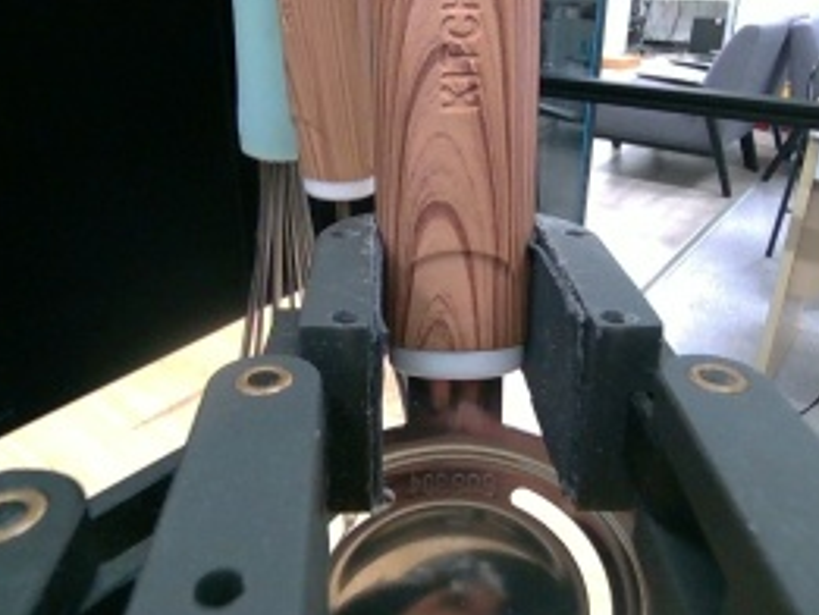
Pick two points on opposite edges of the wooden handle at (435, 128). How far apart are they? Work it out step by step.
Actual size ~ 2.3 cm
Opposite edges: (378, 128), (535, 128)
Size in pixels = 535 - 378 = 157 px
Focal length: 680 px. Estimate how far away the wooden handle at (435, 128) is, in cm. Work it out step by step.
Depth = focal length * actual size / size in pixels = 680 * 2.3 / 157 = 10.0 cm
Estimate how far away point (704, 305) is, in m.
2.15
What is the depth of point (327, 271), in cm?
8.9
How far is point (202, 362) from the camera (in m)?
0.63
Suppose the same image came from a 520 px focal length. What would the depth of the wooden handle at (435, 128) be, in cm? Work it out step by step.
Depth = focal length * actual size / size in pixels = 520 * 2.3 / 157 = 7.6 cm
